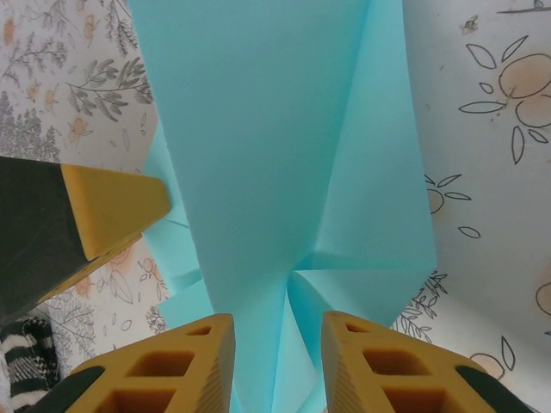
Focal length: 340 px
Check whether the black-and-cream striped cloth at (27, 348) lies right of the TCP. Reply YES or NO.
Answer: NO
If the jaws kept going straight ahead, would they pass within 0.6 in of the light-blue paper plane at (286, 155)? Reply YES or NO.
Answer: NO
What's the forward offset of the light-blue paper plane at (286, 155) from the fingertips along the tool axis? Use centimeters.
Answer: 3.9 cm
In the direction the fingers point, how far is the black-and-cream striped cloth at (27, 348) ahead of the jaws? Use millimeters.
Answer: 112 mm
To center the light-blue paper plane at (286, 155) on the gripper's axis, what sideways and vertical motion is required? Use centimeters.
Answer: right: 0.3 cm, up: 3.7 cm
